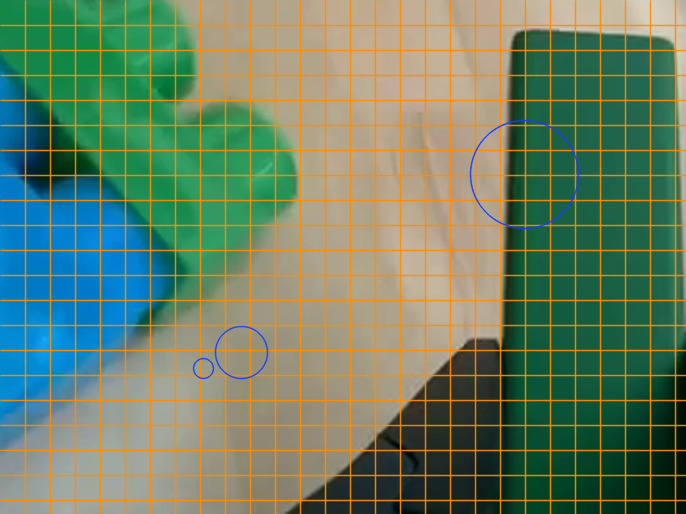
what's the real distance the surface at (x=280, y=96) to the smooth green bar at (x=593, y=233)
4.6 inches.
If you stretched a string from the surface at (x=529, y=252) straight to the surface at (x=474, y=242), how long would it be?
4.2 inches.
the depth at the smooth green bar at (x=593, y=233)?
4.0 inches.
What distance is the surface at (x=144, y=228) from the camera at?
5.4 inches.
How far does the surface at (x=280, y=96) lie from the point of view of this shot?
7.9 inches.
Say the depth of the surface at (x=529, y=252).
4.0 inches.
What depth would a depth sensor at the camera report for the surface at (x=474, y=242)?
8.2 inches.
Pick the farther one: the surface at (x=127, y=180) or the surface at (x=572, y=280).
The surface at (x=127, y=180).
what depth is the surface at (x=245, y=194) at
5.8 inches.
